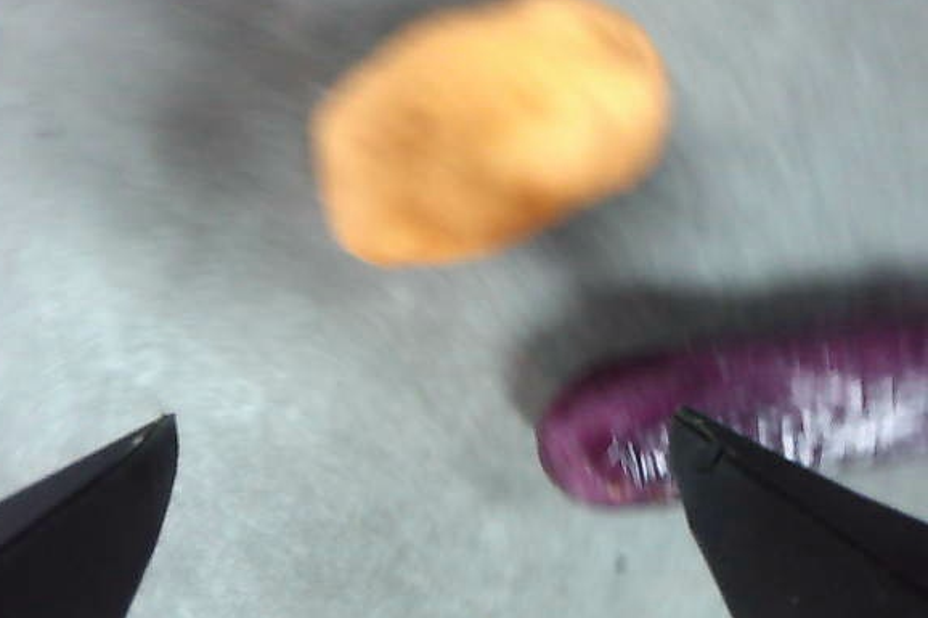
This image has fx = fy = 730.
The potato at x=490, y=122 is located 3 inches from the end effector's fingertips.
